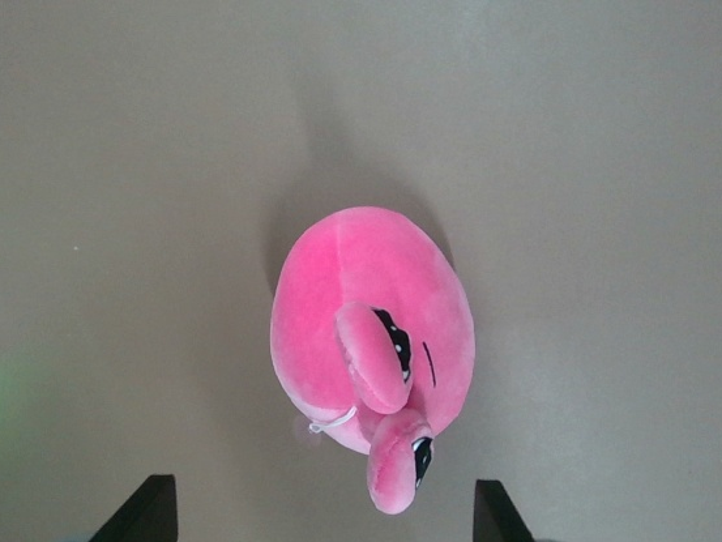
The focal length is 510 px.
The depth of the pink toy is 10.4 inches.
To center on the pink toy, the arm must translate right.
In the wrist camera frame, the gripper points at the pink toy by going up.
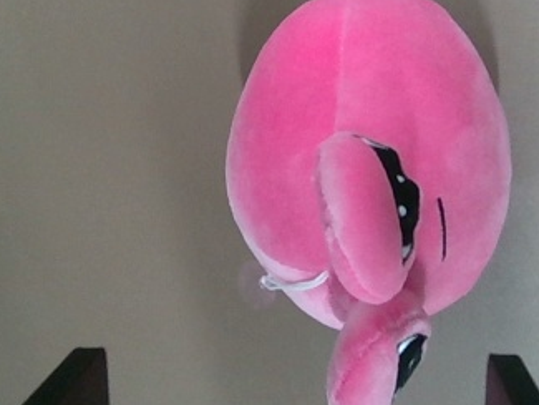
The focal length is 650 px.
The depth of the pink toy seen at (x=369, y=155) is 9.4 inches.
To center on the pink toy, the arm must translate right.
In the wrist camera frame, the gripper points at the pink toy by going up.
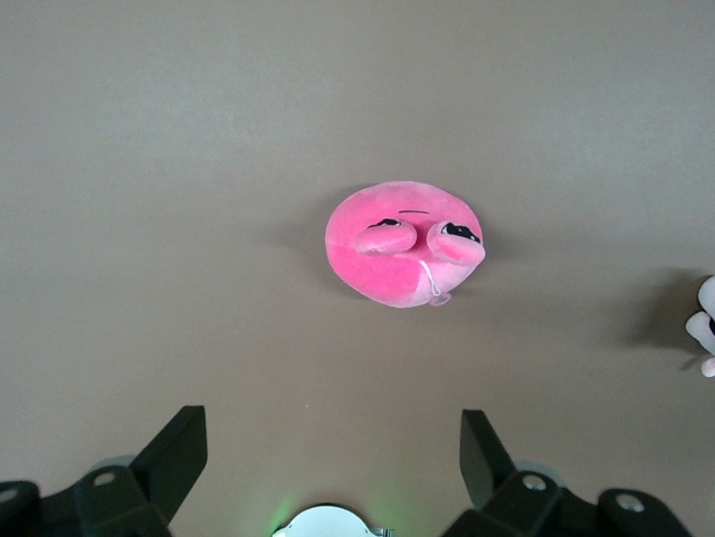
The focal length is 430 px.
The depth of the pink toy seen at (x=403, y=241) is 16.4 inches.
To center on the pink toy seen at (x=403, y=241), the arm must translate right.
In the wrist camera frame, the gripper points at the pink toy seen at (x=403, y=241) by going up.
